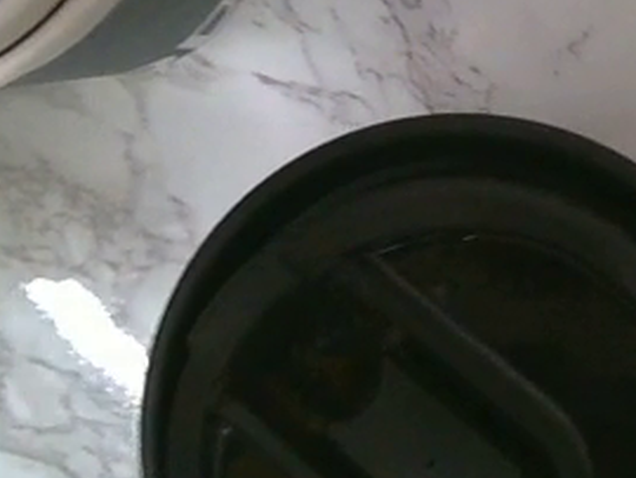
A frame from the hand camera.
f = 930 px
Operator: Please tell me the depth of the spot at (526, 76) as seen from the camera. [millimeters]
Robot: 218 millimeters
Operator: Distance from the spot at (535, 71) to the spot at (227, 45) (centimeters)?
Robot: 7.5 centimeters
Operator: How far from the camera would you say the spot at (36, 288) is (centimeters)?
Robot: 24.5 centimeters
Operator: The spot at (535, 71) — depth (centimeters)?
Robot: 21.8 centimeters
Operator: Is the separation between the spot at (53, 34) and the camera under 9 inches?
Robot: yes
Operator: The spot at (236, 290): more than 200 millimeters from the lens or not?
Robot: no
